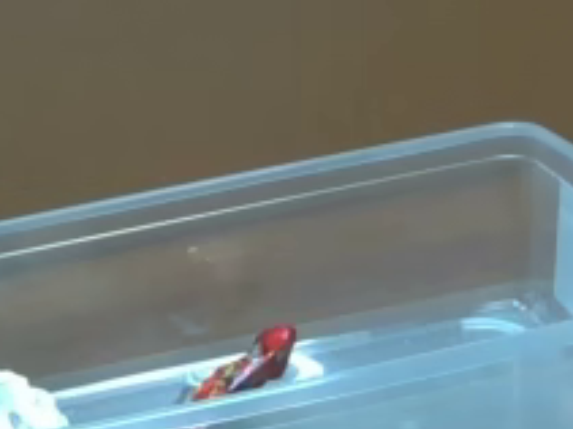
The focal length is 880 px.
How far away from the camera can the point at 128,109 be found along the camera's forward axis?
0.59 meters

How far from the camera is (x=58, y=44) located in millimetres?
566

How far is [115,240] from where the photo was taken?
1.403 feet

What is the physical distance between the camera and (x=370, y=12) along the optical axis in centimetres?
59.3

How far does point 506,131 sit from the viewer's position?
1.429ft

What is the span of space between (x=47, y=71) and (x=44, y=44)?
0.02 meters

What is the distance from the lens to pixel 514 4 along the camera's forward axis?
0.61 metres

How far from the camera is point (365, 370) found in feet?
0.88

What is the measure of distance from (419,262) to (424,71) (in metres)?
0.20

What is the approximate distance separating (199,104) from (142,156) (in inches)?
2.10

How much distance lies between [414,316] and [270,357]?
0.10 meters

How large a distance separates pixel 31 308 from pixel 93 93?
0.20m

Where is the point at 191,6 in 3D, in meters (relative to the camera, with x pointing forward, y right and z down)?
(0.572, -0.062, -0.135)

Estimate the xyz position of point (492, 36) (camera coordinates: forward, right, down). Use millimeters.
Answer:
(614, 141, -122)

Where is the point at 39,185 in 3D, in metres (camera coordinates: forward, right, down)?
(0.601, -0.171, -0.020)

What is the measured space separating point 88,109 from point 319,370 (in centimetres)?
25.7

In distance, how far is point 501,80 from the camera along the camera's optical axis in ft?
2.06

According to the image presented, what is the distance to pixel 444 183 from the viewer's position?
1.447 feet
